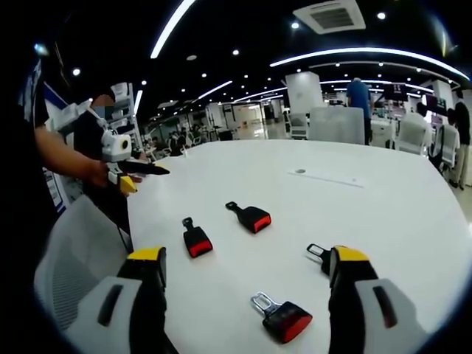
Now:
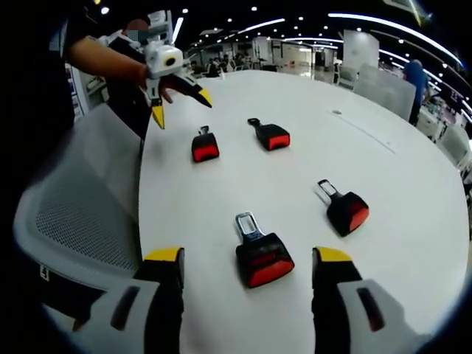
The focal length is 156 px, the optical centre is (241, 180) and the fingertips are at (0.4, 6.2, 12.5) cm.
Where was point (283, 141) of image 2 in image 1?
[265, 221]
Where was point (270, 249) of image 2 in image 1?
[289, 314]
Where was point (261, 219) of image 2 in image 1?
[271, 294]
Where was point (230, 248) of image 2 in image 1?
[258, 324]
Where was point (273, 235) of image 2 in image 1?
[287, 303]
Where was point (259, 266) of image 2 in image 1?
[286, 328]
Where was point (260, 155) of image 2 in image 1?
[248, 239]
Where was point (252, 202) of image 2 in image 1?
[257, 281]
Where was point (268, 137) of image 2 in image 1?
[251, 222]
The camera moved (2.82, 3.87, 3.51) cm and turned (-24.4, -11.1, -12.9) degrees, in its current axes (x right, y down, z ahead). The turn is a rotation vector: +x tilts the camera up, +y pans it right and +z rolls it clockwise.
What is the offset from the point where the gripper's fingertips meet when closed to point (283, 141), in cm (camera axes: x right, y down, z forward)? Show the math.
In image 1: (265, 221)
Lens distortion: too large to triangulate
Depth by eye ≈ 27.5 cm
Right of the camera ≈ 7.8 cm
Down from the camera ≈ -7.3 cm
Offset = (right, down, depth) - fingertips = (7.8, -7.3, 27.5) - (0.4, 6.2, 12.5) = (7.4, -13.5, 15.0) cm
If I closed now, would that point be between the fingertips? no
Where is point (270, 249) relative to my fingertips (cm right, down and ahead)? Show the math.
In image 1: (289, 314)
Lens distortion: too large to triangulate
Depth by eye ≈ 13.1 cm
Right of the camera ≈ 2.7 cm
Down from the camera ≈ 6.3 cm
Offset = (right, down, depth) - fingertips = (2.7, 6.3, 13.1) - (0.4, 6.2, 12.5) = (2.3, 0.1, 0.6) cm
If I closed now, would that point be between the fingertips? maybe
